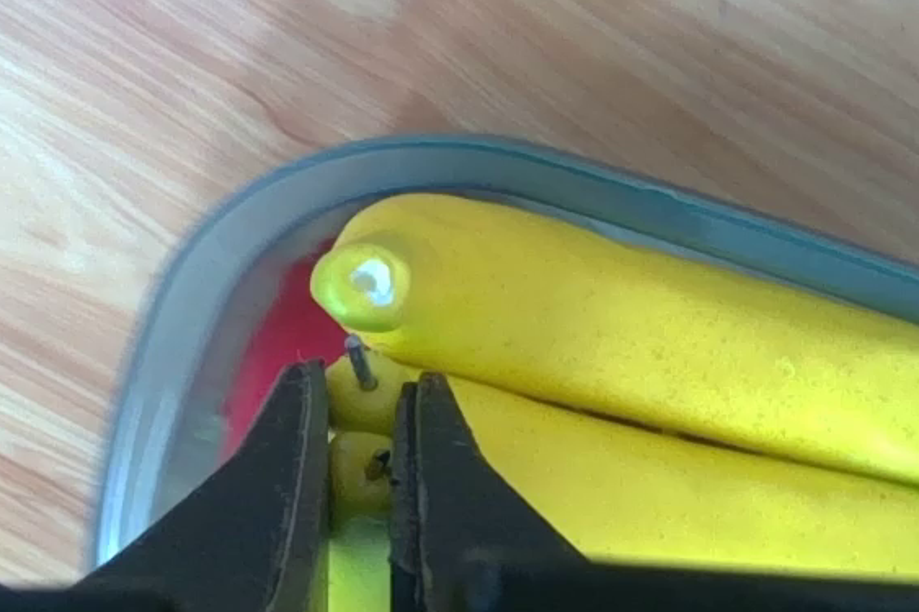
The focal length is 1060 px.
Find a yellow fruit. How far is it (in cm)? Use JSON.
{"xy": [650, 338], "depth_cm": 17.3}
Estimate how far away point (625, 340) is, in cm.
17.2
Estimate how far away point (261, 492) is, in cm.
9.7
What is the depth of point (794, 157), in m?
0.28
